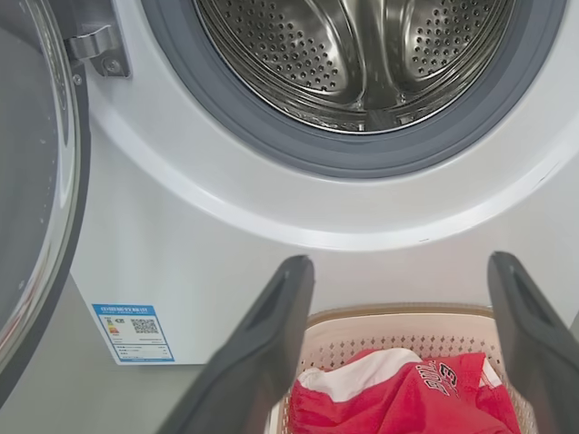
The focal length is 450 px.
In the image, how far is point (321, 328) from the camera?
50.3 cm

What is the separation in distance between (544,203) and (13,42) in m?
0.452

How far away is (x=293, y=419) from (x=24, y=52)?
0.399 meters

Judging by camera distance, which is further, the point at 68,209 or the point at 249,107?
the point at 249,107

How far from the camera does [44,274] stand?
30.3cm

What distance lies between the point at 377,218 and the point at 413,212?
0.041 meters

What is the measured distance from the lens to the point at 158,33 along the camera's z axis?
40.3 cm

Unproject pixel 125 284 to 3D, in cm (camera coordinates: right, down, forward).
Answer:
(-18.1, 7.8, 55.8)

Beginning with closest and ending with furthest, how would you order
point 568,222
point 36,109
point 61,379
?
point 36,109, point 568,222, point 61,379

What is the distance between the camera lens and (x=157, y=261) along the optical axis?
1.747ft

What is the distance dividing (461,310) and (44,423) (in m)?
0.504

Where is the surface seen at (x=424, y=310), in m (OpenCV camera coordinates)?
(0.168, 0.119, 0.532)

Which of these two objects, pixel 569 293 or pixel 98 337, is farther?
pixel 98 337

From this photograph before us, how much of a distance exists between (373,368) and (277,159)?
0.259 metres

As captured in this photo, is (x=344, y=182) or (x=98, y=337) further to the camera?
(x=98, y=337)

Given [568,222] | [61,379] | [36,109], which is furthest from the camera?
[61,379]

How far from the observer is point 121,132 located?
0.459 metres

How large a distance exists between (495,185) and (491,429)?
0.257 m

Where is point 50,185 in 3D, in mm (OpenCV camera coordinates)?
(-139, -18, 300)

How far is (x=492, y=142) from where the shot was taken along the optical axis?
0.419 m

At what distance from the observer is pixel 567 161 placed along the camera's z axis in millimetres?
400

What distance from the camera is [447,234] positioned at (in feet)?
1.550

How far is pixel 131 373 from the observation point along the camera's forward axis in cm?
61.7
